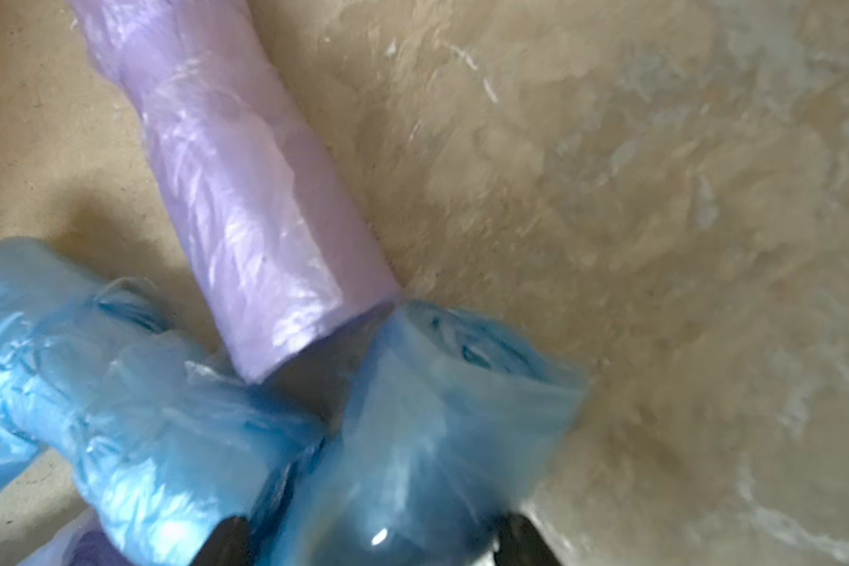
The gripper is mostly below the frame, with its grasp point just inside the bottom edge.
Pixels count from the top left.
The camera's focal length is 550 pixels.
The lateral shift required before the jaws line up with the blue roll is 5 mm to the right.
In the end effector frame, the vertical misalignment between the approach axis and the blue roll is 14 mm up.
